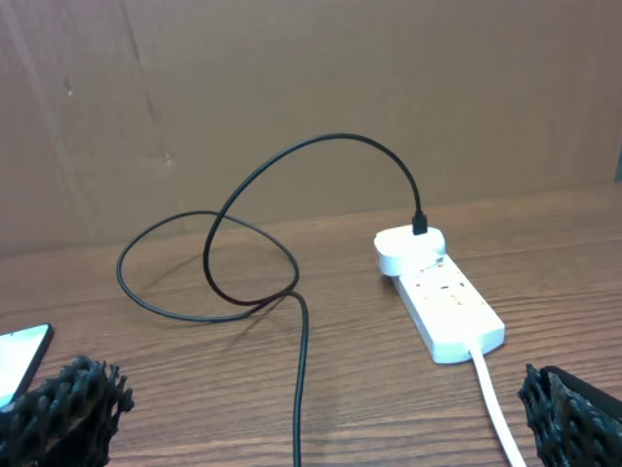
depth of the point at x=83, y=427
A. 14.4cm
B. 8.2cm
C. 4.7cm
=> B. 8.2cm
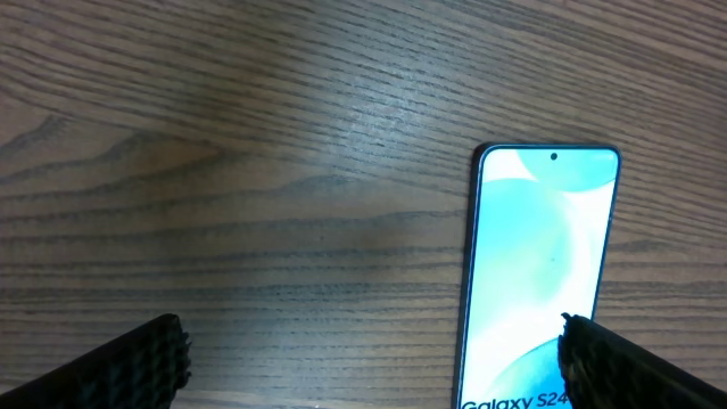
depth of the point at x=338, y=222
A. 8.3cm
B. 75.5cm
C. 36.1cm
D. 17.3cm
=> D. 17.3cm
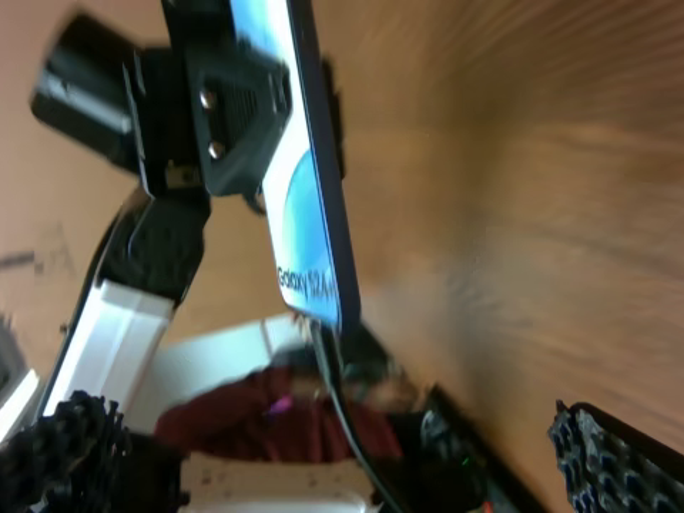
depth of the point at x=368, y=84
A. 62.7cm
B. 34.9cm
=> A. 62.7cm
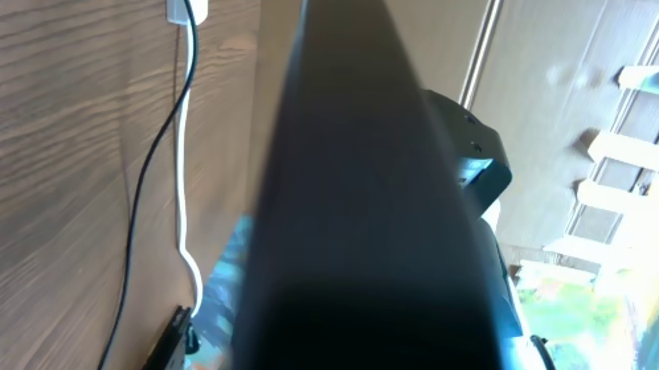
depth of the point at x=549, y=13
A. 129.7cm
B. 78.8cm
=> B. 78.8cm
